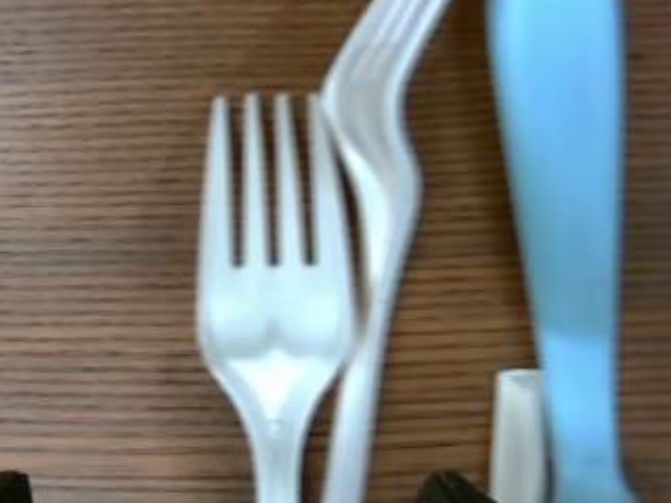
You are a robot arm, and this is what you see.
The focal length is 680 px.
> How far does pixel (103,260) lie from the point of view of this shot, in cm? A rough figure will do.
13
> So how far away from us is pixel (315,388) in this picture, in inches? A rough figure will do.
5
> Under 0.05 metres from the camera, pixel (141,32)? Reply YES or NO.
NO
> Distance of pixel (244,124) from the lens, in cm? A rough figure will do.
13
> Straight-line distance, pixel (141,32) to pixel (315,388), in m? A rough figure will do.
0.08
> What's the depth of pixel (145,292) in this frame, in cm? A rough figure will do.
13
